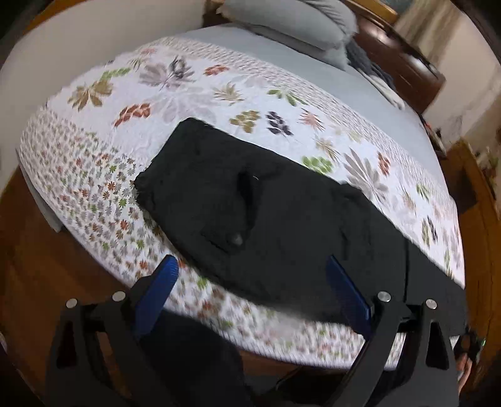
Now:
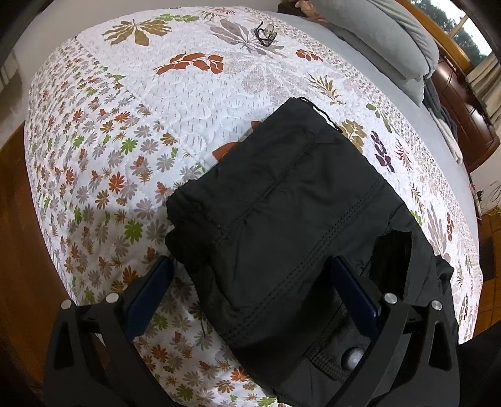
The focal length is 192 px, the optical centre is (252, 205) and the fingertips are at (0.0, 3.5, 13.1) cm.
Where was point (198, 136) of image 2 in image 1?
[143, 155]
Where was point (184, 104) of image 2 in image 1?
[133, 141]
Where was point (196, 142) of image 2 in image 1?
[143, 158]
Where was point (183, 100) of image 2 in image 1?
[133, 138]
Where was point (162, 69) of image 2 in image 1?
[117, 123]
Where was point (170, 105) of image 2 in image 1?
[127, 143]
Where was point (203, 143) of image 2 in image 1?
[146, 158]
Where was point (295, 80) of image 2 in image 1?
[200, 99]
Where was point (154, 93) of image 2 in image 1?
[117, 138]
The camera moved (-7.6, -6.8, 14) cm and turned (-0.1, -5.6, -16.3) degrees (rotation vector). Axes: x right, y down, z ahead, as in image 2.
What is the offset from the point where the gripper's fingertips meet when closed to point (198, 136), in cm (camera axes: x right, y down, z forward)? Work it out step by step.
In image 1: (143, 155)
Lens distortion: too large to triangulate
Estimated depth ≈ 14.2 cm
Right of the camera ≈ -4.3 cm
Down from the camera ≈ -5.5 cm
From the fingertips = (right, down, depth) - fingertips = (-4.3, -5.5, 14.2) - (0.0, 3.5, 13.1) = (-4.3, -9.0, 1.1) cm
Between the fingers? no
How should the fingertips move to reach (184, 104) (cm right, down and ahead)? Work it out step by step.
In image 1: (133, 141)
Lens distortion: too large to triangulate
Estimated depth ≈ 14.9 cm
Right of the camera ≈ -6.2 cm
Down from the camera ≈ -9.1 cm
From the fingertips = (right, down, depth) - fingertips = (-6.2, -9.1, 14.9) - (0.0, 3.5, 13.1) = (-6.2, -12.6, 1.8) cm
Between the fingers? no
